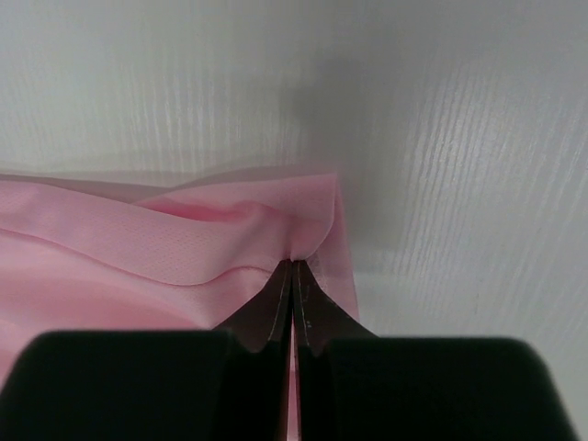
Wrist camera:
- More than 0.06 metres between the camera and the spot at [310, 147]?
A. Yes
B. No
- A
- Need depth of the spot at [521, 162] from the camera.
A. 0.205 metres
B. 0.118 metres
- B
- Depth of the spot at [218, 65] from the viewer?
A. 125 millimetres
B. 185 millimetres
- A
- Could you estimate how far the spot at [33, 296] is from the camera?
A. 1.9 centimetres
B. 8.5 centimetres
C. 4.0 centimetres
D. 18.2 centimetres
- D
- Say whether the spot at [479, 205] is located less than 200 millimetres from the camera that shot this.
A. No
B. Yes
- B
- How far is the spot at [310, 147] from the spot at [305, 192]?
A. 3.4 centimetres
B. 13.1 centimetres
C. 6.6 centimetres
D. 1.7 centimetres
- D
